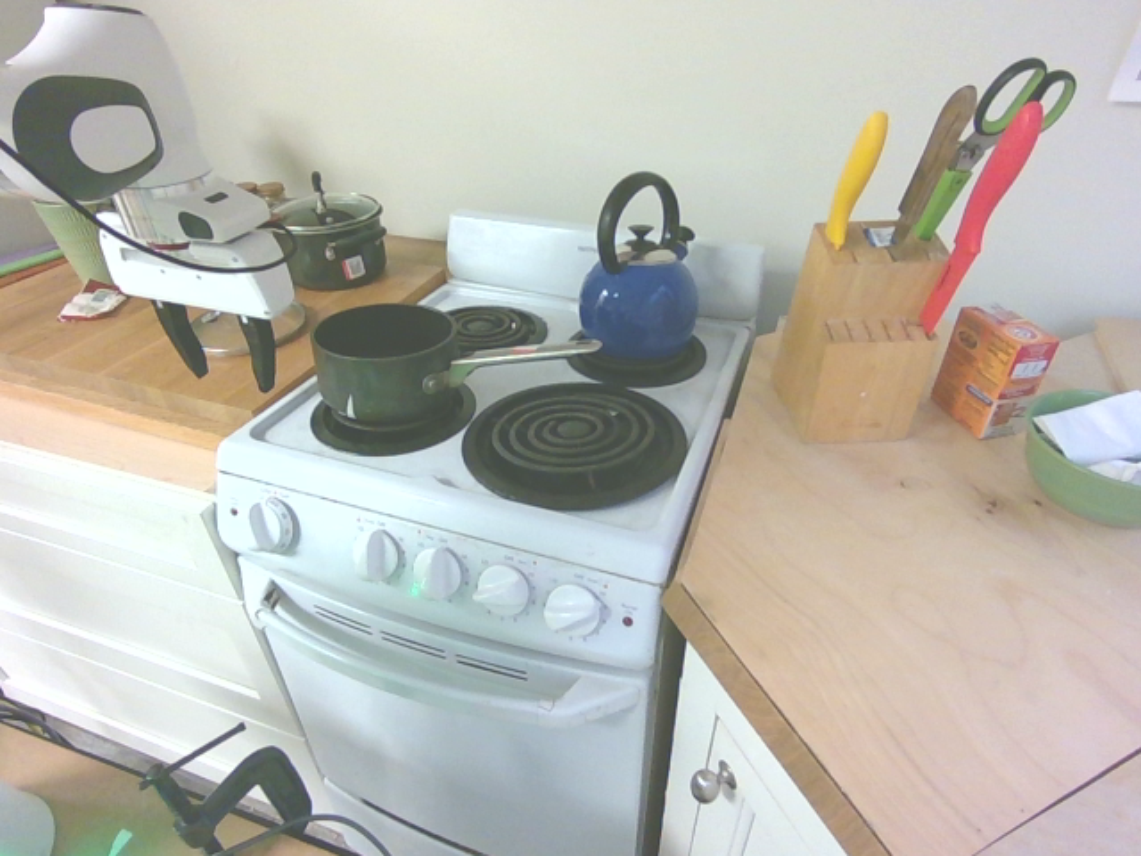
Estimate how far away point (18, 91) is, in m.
0.465
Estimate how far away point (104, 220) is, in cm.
66.7
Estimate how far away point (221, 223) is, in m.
0.586
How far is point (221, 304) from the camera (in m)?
0.654
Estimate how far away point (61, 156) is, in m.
0.482
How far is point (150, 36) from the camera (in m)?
0.546
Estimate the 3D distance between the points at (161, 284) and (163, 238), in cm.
8.0
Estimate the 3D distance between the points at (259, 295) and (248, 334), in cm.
6.6
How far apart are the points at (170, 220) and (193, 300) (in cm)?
9.4
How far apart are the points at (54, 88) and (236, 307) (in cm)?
21.7
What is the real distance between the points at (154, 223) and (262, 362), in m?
0.160
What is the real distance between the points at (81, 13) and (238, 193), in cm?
16.0
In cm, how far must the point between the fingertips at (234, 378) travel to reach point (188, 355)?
5.1
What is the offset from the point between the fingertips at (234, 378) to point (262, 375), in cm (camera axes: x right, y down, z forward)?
4.5, -0.1, -3.2
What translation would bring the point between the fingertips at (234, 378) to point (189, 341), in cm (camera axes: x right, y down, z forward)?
-3.9, -3.8, -1.5
